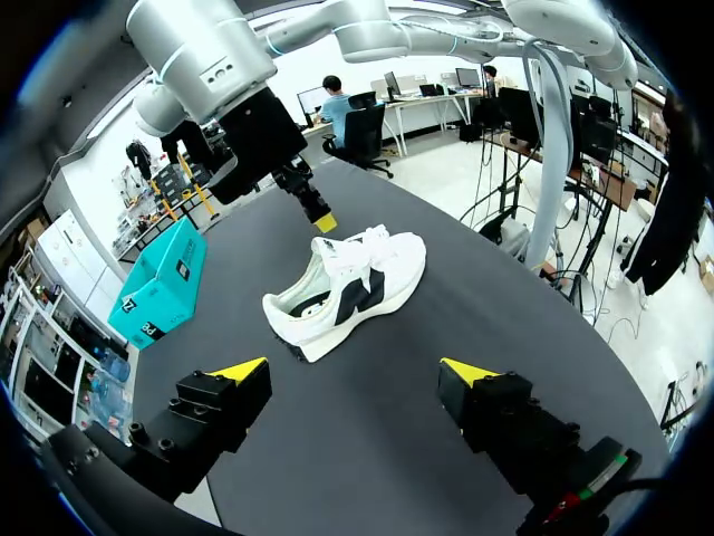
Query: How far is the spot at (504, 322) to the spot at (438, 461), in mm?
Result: 221 mm
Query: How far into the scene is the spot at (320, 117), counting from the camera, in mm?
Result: 2541 mm
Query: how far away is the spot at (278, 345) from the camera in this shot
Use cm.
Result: 39.2 cm
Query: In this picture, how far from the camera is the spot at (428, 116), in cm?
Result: 332.2 cm
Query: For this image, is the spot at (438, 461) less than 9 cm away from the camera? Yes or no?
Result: No
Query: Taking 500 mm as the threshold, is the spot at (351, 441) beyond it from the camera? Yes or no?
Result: No
